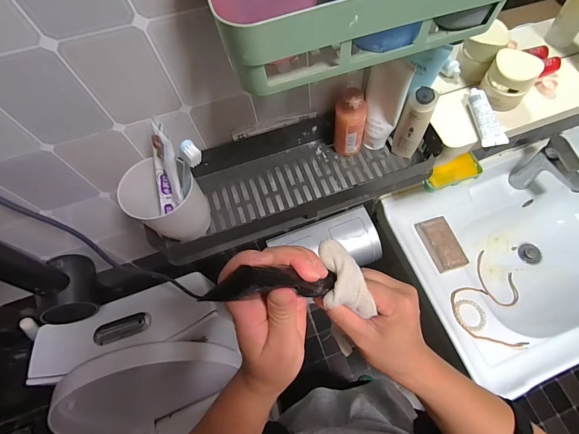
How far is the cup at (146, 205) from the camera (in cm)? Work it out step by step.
Endpoints: (120, 181), (211, 222)
True size ≈ 12.2 cm
Apparent size = sqrt((211 - 120)^2 + (222 - 181)^2) = 100 px
Focal length ≈ 320 px
Distance from the camera = focal length * true size / apparent size = 320 * 12.2 / 100 = 39.0 cm
